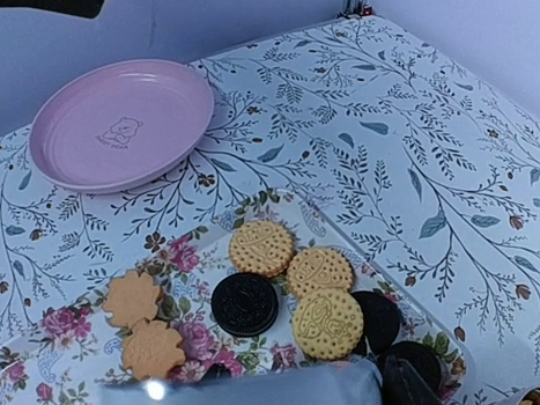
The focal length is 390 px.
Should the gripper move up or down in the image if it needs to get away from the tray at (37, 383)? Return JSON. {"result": "up"}
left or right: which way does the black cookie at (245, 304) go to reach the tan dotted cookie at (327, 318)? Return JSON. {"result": "right"}
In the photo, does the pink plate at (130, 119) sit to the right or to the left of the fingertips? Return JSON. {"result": "left"}
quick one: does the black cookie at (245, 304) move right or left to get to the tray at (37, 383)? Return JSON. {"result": "left"}
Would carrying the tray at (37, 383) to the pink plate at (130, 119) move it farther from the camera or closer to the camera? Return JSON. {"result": "farther"}
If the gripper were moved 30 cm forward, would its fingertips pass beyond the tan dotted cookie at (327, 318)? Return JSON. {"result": true}
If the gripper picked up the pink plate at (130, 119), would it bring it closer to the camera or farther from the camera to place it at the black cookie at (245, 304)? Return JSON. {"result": "closer"}
